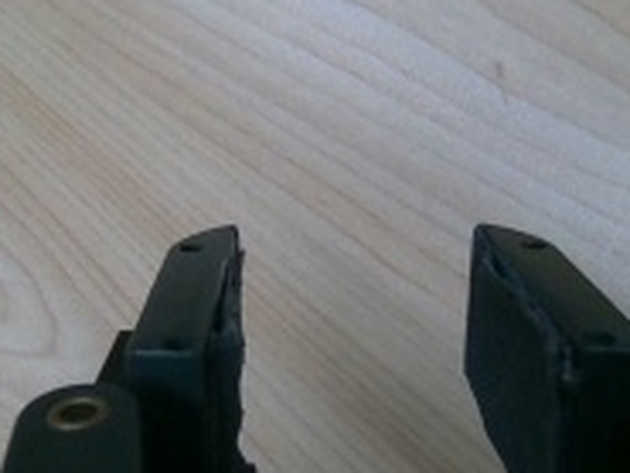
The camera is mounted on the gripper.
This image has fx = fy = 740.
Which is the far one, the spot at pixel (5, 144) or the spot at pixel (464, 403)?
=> The spot at pixel (5, 144)
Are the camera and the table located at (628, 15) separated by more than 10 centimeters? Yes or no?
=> Yes
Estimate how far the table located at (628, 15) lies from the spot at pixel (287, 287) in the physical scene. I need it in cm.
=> 9.2 centimeters
